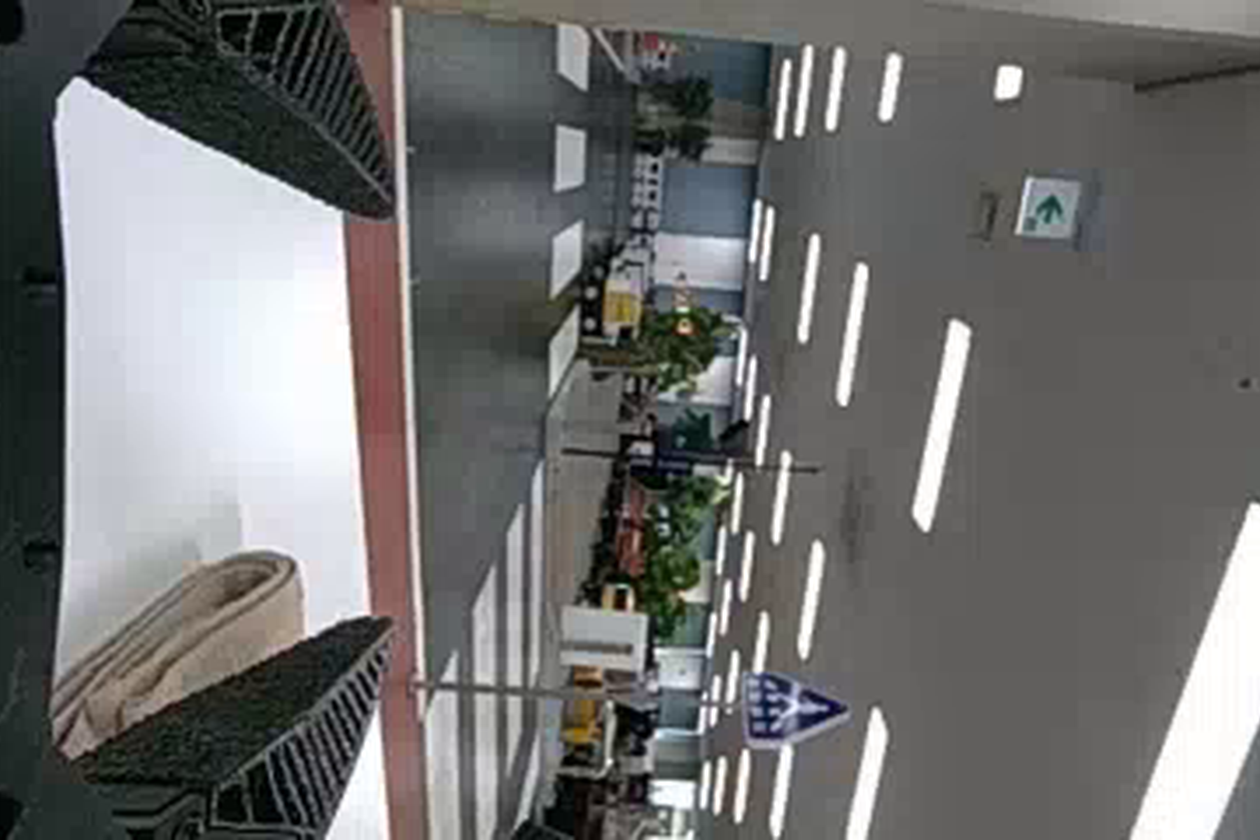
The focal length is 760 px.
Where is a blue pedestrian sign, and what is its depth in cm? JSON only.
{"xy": [789, 712], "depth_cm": 349.1}
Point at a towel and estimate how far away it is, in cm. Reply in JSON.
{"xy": [222, 621], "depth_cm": 39.9}
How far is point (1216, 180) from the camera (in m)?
2.335
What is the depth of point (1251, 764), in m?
2.038
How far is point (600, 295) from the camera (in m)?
9.065
